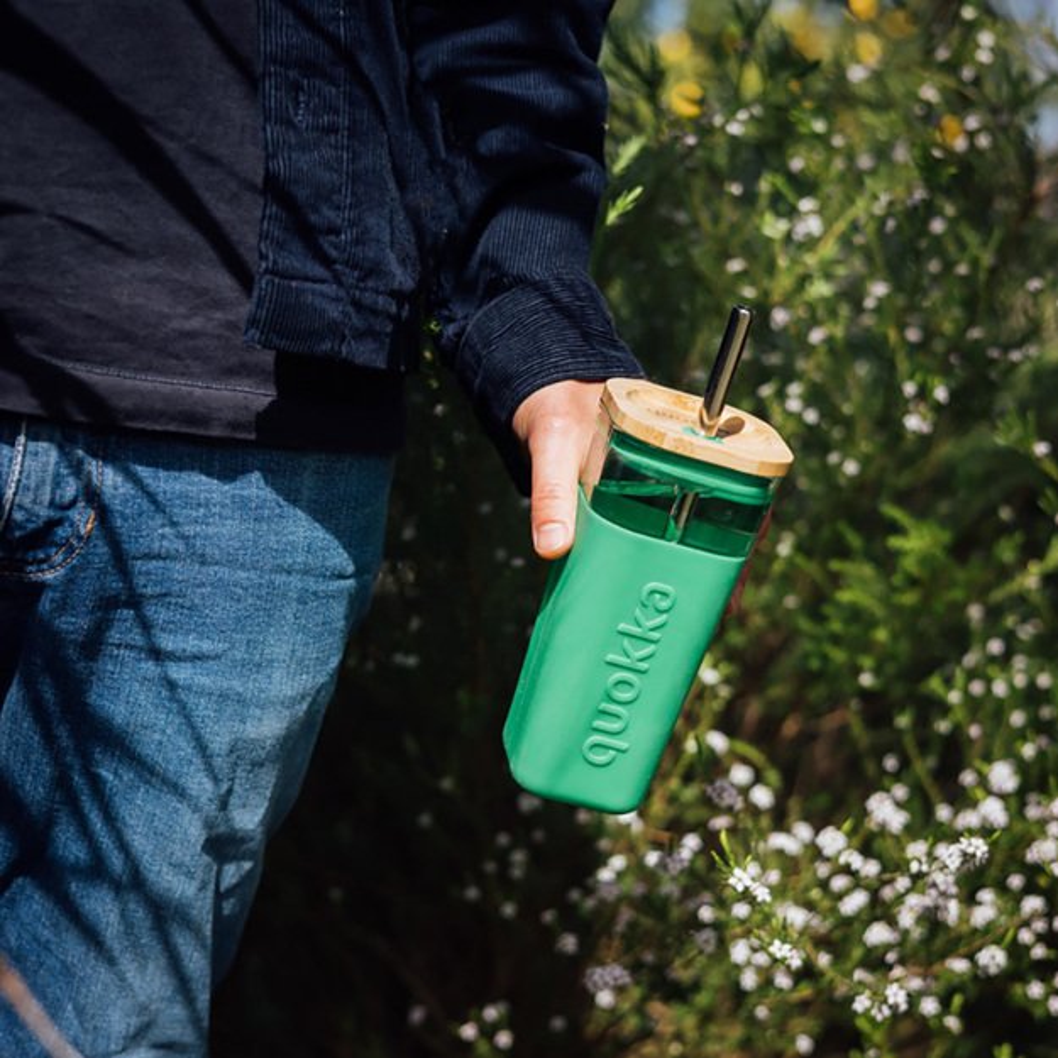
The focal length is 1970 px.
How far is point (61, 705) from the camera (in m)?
0.876
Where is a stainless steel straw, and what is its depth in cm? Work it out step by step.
Pixel: (715, 402)
Endpoints: (672, 539), (743, 305)
Apparent span = √((743 - 672)² + (539 - 305)²) = 245 px
Actual span ≈ 9.9 cm
Depth = focal length × actual span / apparent span = 1970 × 9.9 / 245 = 79.6 cm
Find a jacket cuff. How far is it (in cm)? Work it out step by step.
Pixel: (537, 354)
Endpoints: (478, 415), (598, 290)
Apparent span = √((598 - 478)² + (415 - 290)²) = 173 px
Actual span ≈ 7.9 cm
Depth = focal length × actual span / apparent span = 1970 × 7.9 / 173 = 90.0 cm
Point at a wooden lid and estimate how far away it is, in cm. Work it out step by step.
Pixel: (688, 430)
Endpoints: (603, 395), (791, 462)
Apparent span = √((791 - 603)² + (462 - 395)²) = 200 px
Actual span ≈ 8.0 cm
Depth = focal length × actual span / apparent span = 1970 × 8.0 / 200 = 78.8 cm
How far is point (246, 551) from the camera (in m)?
0.876
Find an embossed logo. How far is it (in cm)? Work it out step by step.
Pixel: (628, 672)
Endpoints: (595, 765), (661, 583)
Apparent span = √((661 - 595)² + (765 - 583)²) = 194 px
Actual span ≈ 8.1 cm
Depth = focal length × actual span / apparent span = 1970 × 8.1 / 194 = 82.3 cm
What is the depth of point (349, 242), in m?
0.862
